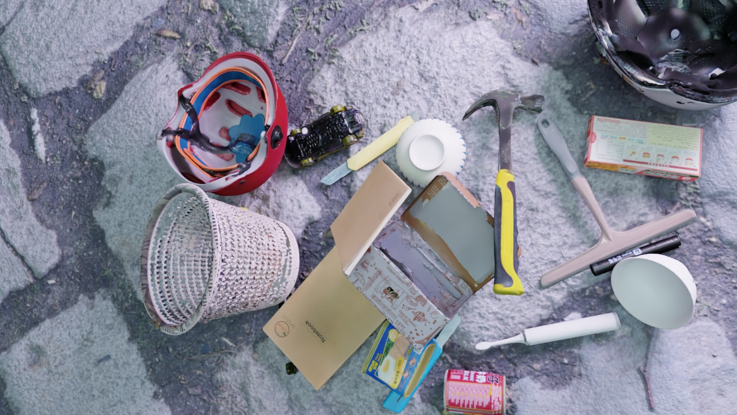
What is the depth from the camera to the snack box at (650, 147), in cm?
78.8
